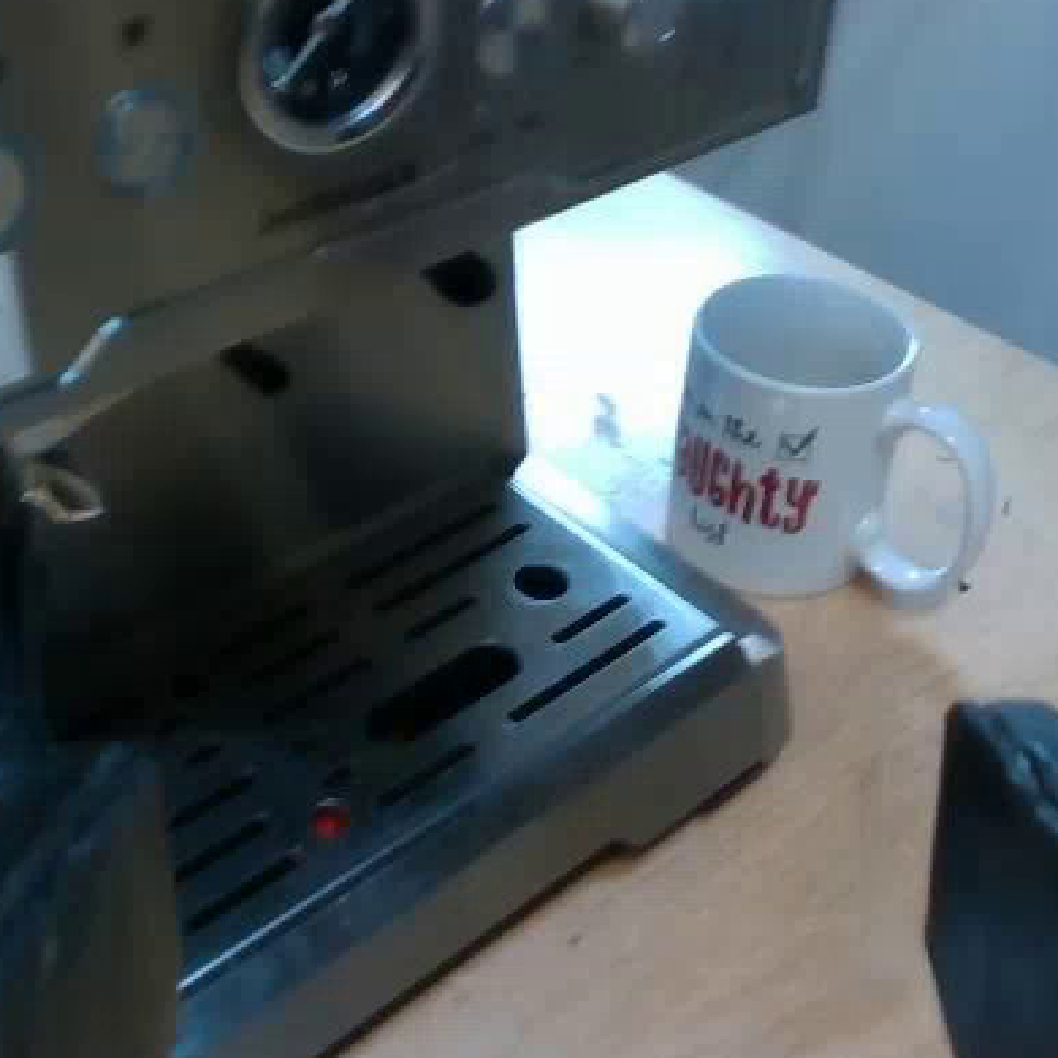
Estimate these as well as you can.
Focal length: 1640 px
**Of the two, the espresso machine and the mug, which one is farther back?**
the mug

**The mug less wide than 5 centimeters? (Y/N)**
N

